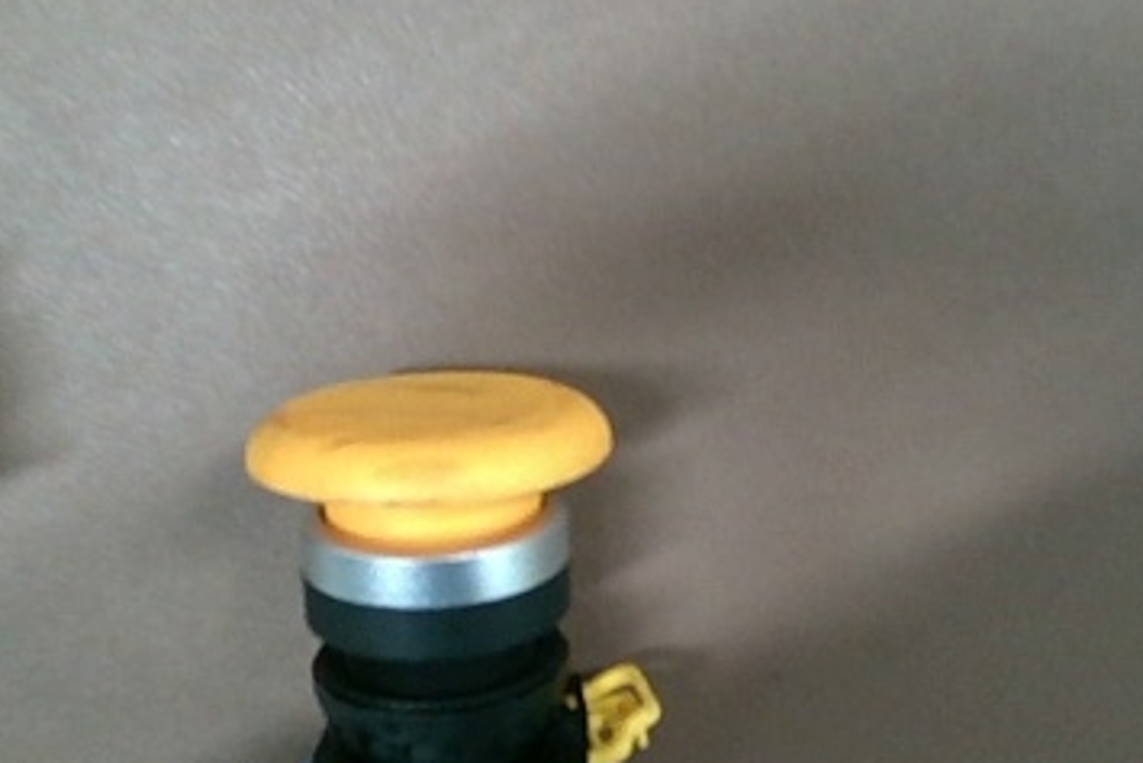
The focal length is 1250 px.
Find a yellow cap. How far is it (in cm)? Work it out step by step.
Pixel: (420, 461)
Endpoints: (246, 461), (600, 461)
Size in the image = 600 - 246 = 354 px
True size ≈ 3.9 cm
Depth = focal length · true size / size in the image = 1250 · 3.9 / 354 = 13.8 cm
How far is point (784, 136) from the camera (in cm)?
14.8
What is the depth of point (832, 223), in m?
0.150
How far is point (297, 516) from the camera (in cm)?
16.1
